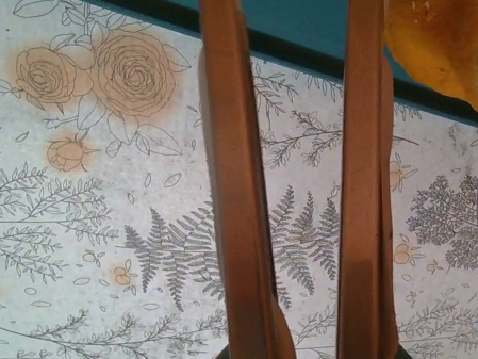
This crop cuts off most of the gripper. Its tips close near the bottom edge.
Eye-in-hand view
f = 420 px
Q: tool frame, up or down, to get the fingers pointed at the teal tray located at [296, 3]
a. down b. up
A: b
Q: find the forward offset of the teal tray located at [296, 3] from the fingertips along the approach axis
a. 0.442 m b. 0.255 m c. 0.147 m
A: c
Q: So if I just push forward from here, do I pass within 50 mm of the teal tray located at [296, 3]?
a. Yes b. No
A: b
